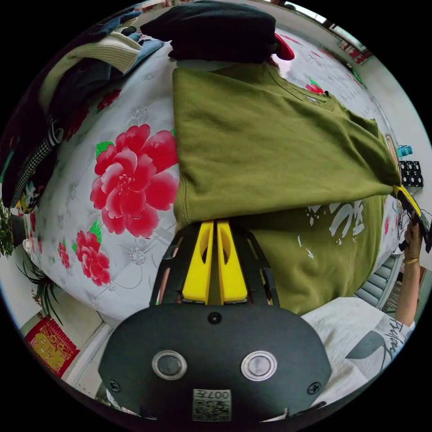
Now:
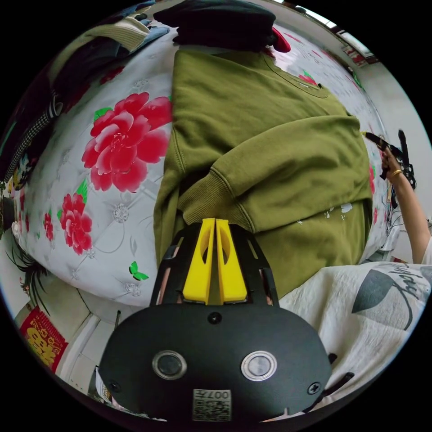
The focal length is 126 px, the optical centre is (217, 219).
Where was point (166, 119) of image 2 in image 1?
[172, 159]
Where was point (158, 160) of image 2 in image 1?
[169, 208]
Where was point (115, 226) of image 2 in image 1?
[133, 266]
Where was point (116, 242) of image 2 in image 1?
[135, 280]
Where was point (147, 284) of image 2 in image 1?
hidden
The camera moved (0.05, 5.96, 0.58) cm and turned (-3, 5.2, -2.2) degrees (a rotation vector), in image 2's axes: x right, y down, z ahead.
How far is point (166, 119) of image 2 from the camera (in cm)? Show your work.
In image 1: (172, 159)
Lens distortion: too large to triangulate
Depth by eye ≈ 15.9 cm
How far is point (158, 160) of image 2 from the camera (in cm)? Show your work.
In image 1: (169, 208)
Lens distortion: too large to triangulate
Depth by eye ≈ 16.9 cm
